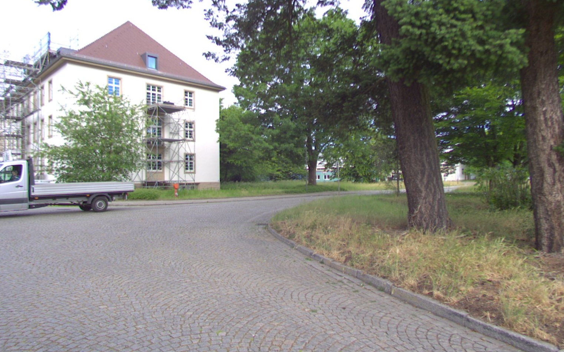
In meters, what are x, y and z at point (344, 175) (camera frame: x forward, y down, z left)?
(64.13, -0.09, -10.62)

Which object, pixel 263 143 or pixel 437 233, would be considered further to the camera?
pixel 263 143

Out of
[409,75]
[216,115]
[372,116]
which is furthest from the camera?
[216,115]

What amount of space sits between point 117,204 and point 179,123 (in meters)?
24.0

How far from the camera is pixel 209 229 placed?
1134cm

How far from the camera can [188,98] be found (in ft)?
134

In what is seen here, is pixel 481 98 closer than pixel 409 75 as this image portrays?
No

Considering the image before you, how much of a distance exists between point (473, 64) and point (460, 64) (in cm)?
23

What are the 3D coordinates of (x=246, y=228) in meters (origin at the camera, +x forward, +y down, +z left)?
(12.27, 1.68, 1.19)

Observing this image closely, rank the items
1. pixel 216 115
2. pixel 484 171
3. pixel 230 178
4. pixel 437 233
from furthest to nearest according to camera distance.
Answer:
pixel 230 178 → pixel 216 115 → pixel 484 171 → pixel 437 233

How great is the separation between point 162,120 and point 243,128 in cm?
1161

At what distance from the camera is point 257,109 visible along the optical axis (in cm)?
3545

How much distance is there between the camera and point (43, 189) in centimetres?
1488

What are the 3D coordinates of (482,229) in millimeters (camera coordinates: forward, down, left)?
(6977, 937, -3628)

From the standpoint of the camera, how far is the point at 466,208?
27.2 ft

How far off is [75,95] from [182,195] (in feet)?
48.5

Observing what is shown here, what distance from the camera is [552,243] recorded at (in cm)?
542

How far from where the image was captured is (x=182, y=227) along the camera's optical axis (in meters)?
12.0

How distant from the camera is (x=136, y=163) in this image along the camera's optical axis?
1259 inches

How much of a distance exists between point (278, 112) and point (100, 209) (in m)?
22.2

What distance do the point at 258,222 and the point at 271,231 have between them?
314 cm

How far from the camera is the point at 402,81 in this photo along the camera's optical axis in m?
6.90

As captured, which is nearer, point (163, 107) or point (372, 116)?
point (372, 116)
